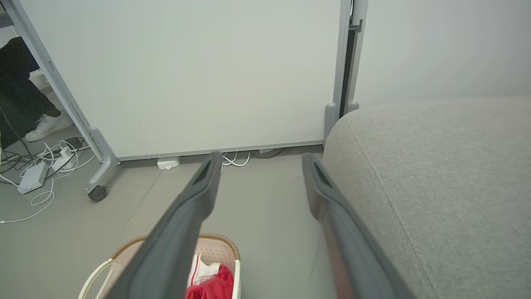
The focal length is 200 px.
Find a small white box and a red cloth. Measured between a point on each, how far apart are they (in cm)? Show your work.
Small white box: at (166, 163), depth ≈ 92.3 cm
Red cloth: at (220, 289), depth ≈ 39.2 cm
Gap in the image plane ≈ 41.3 cm
Depth gap = 92.3 - 39.2 = 53.1 cm
Total distance = √(gap in the image plane² + depth gap²) = √(41.3² + 53.1²) = 67.3 cm
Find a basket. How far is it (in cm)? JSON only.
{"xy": [216, 248], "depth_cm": 46.8}
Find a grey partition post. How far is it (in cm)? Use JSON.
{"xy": [91, 134], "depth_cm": 82.4}
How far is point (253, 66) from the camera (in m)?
0.674
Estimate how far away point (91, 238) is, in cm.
66.2
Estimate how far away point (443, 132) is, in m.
0.325
